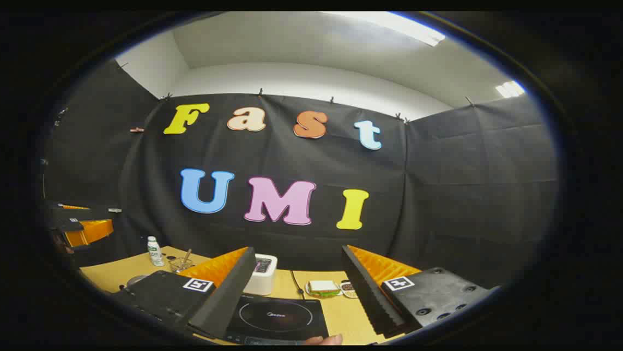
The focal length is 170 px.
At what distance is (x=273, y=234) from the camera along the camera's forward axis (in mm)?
780

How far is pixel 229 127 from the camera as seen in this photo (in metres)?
0.85

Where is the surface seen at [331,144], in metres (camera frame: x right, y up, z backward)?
(0.115, 0.196, -0.911)

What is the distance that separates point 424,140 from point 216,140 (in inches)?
50.45

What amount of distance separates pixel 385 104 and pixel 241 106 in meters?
1.03

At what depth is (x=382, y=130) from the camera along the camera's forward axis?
0.99 metres

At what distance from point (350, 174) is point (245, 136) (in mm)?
631

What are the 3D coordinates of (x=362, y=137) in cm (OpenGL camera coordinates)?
(31.6, 27.0, -95.3)

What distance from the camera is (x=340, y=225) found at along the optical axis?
0.84 m

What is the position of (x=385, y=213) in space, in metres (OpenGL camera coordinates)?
(0.446, -0.245, -0.891)

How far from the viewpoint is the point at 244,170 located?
2.687 ft

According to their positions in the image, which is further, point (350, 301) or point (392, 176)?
point (392, 176)

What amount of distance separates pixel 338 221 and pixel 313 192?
0.23 m

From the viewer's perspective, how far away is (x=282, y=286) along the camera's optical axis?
1.770 feet

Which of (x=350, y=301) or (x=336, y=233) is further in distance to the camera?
(x=336, y=233)

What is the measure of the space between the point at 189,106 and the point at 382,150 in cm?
129.0

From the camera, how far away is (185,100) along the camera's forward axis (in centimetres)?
70.2

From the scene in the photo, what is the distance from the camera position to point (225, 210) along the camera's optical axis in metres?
0.77

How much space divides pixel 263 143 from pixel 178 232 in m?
0.82

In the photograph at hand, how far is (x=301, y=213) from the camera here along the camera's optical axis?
2.684ft

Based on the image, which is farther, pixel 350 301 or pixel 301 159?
pixel 301 159
